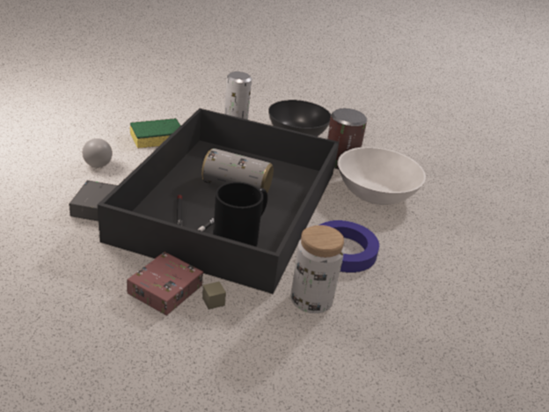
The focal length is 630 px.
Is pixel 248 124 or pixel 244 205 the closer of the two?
pixel 244 205

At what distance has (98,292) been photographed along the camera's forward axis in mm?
939

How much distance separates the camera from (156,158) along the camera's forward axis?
115.2 cm

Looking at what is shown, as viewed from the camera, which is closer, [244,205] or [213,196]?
[244,205]

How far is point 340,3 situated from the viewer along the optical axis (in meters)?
2.327

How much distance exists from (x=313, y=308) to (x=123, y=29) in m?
1.250

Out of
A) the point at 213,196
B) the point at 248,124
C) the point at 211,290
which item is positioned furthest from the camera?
the point at 248,124

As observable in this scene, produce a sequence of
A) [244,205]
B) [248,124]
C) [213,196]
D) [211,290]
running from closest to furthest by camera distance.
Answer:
[211,290] → [244,205] → [213,196] → [248,124]

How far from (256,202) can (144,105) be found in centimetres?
54.3

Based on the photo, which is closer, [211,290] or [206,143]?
[211,290]

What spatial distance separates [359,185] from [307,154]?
6.54 inches

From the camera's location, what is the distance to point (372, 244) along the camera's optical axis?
1072 millimetres

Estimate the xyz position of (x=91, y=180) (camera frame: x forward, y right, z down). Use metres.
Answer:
(1.133, -0.327, -0.045)

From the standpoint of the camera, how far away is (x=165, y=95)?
1.524 m

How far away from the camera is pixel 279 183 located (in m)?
1.241

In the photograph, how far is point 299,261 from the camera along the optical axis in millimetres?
912

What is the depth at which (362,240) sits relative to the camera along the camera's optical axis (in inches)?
43.29

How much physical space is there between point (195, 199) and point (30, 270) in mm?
323

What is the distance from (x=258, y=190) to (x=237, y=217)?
0.067 meters

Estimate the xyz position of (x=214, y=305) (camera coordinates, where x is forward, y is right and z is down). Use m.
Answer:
(0.933, -0.089, 0.146)

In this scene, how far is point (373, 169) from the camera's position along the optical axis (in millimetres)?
1294

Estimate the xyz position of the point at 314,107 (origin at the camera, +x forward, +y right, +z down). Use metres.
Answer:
(1.454, 0.092, -0.224)

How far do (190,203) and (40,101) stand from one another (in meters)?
0.520
